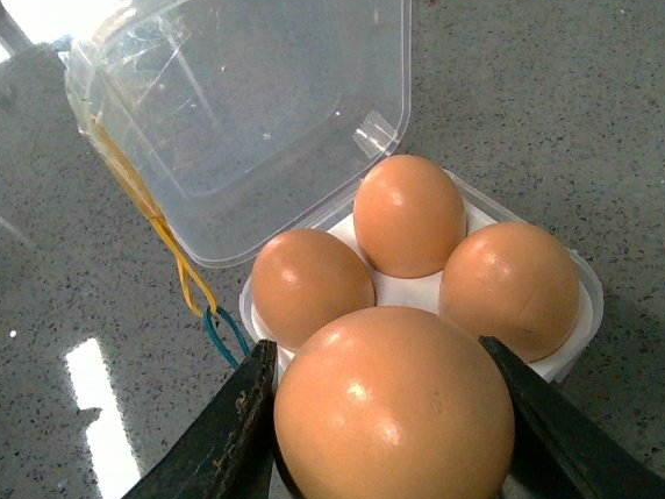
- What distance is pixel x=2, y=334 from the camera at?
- 241 mm or so.
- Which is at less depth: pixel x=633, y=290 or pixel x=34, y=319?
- pixel x=633, y=290
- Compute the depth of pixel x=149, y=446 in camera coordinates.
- 183 mm or so.
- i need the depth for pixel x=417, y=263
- Roughly 156 mm from the viewpoint.
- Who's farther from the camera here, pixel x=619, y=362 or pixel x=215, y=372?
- Looks like pixel x=215, y=372.
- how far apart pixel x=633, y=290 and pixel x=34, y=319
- 280 mm or so.
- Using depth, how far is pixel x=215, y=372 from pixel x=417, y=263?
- Roughly 99 mm.
